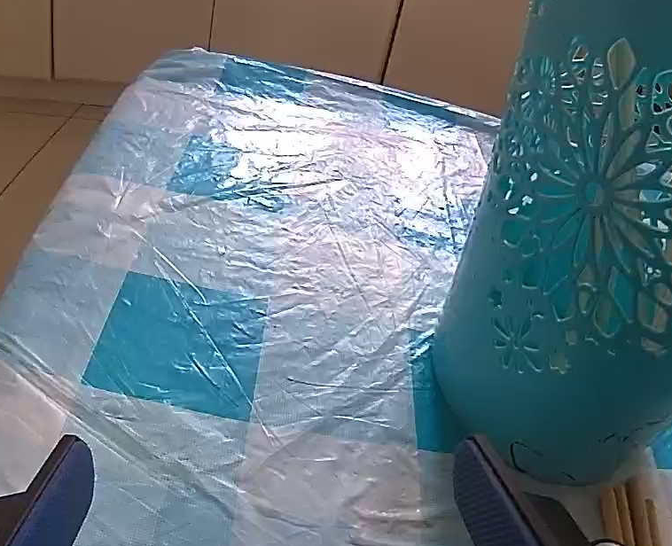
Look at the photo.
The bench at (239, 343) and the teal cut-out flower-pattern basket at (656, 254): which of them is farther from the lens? The bench, I'd say.
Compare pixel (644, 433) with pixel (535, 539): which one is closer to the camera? Pixel (535, 539) is nearer.
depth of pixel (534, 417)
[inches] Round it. 6 inches from the camera.
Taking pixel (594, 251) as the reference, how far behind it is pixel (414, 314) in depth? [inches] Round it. Depth difference is 4 inches.
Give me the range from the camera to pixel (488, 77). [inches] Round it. It's roughly 42 inches from the lens.
